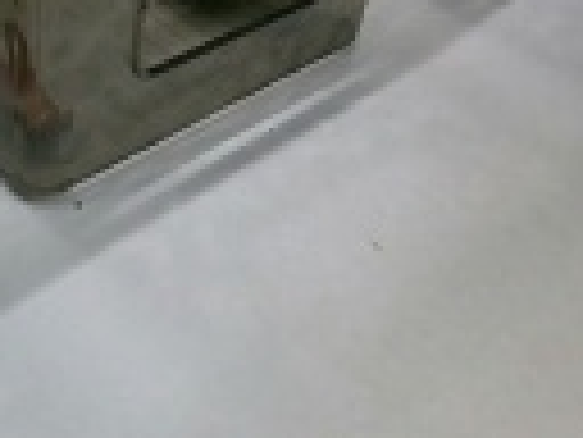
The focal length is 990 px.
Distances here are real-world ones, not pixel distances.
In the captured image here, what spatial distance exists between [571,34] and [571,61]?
0.065ft

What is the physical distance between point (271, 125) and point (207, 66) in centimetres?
3.6

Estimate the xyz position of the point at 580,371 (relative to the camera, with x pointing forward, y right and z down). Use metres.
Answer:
(0.276, 0.077, 0.042)

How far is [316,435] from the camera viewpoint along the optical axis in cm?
24.3

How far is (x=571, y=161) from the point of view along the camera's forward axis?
34.2 centimetres

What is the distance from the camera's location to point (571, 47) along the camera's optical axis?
1.286ft

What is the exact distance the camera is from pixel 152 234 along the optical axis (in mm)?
281

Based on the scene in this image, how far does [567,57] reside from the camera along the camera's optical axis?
0.388 m

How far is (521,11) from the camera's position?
0.406 metres

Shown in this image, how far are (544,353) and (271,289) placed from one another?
0.251 feet

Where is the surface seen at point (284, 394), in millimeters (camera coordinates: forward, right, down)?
(250, -2, 45)

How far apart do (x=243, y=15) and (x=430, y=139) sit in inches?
3.28

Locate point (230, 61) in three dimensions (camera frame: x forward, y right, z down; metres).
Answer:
(0.307, -0.020, -0.049)

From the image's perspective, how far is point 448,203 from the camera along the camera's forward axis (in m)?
0.315

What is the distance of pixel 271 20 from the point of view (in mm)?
312

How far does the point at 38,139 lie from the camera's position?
26.4cm

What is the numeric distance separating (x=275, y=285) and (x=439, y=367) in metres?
0.049

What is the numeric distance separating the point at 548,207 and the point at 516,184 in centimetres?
1.3
